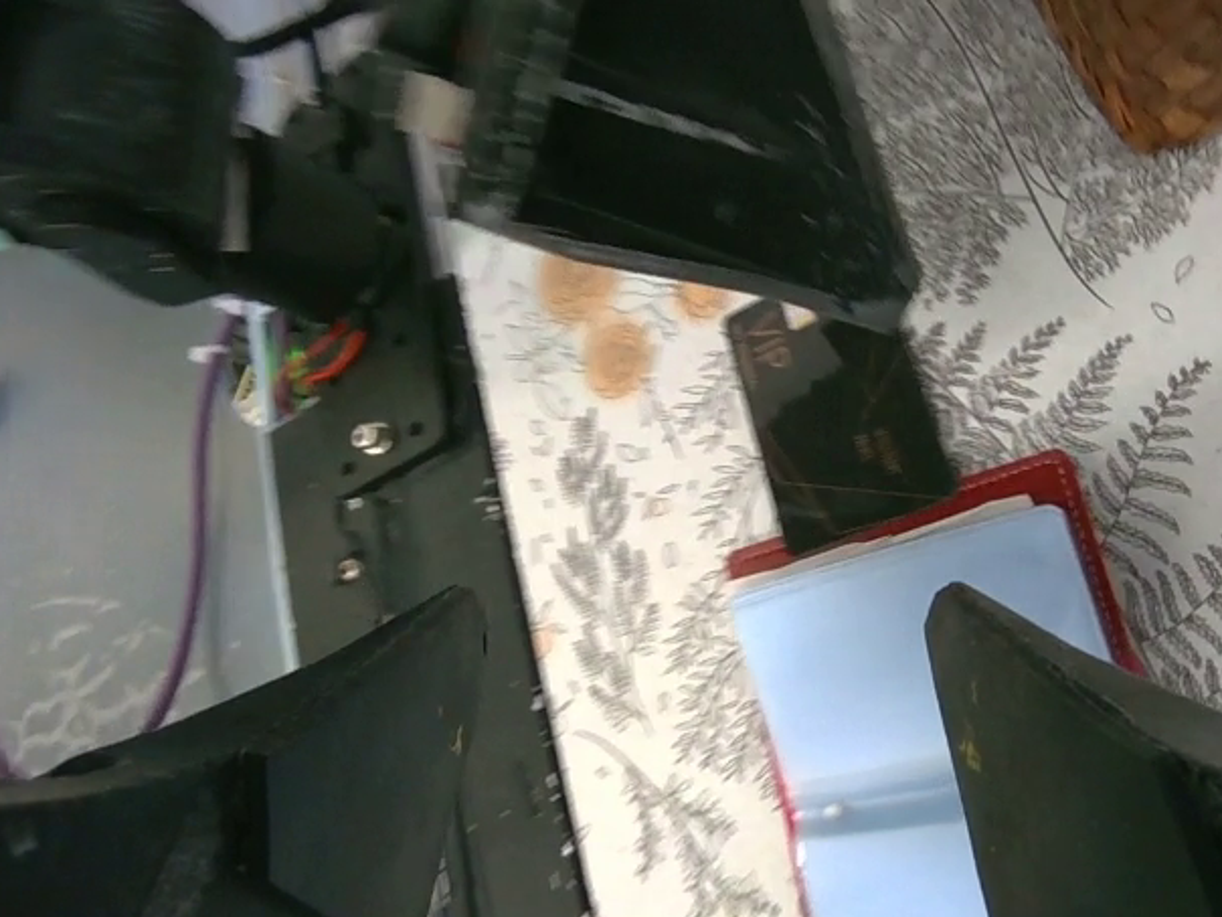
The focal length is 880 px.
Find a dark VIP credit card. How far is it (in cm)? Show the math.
Pixel: (854, 456)
Opposite edges: (759, 436), (917, 378)
Apparent span = √((917 - 759)² + (436 - 378)²) = 168 px
Real span ≈ 5.1 cm
Depth = focal length · real span / apparent span = 880 · 5.1 / 168 = 26.7 cm
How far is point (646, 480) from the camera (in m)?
0.297
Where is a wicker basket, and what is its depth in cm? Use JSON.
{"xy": [1186, 61], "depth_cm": 19.3}
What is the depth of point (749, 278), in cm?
15.5
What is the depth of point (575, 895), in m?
0.288
